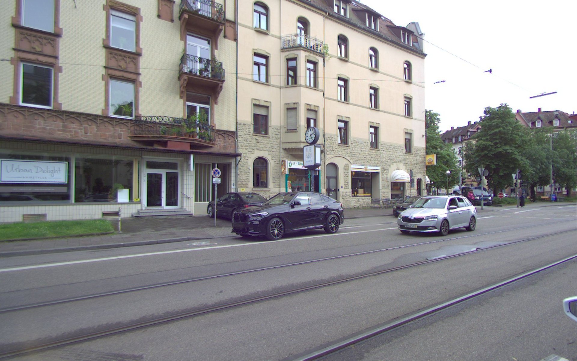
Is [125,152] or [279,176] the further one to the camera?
[279,176]

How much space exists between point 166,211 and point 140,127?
465cm

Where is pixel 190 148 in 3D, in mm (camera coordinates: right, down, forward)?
(-5616, -1821, 16534)

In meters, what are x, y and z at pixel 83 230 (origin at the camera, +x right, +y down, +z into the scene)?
(-7.02, 1.56, 10.02)

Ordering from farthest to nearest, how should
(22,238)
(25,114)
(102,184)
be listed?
(102,184), (25,114), (22,238)

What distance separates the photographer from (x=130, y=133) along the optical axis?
15.6 m

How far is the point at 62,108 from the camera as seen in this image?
14174 mm

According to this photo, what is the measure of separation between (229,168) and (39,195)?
33.5 feet

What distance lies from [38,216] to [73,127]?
4.23 meters

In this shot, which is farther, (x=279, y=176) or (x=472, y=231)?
(x=279, y=176)

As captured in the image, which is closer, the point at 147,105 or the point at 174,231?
the point at 174,231

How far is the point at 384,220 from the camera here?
1707 cm

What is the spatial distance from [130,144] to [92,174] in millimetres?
6479

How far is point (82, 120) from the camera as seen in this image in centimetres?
1460

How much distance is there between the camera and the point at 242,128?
1939 centimetres

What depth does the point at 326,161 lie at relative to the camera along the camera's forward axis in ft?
77.0

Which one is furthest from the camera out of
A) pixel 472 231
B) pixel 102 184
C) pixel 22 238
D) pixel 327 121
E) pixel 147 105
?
pixel 327 121

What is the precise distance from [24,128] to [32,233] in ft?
22.7

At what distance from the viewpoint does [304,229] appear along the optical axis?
12.7 metres

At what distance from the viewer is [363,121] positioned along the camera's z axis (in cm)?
2594

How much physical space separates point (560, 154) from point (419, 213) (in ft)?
179

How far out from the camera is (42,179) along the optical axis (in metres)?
16.4

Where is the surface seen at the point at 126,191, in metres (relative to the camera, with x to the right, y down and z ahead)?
(-9.98, 0.51, 18.05)
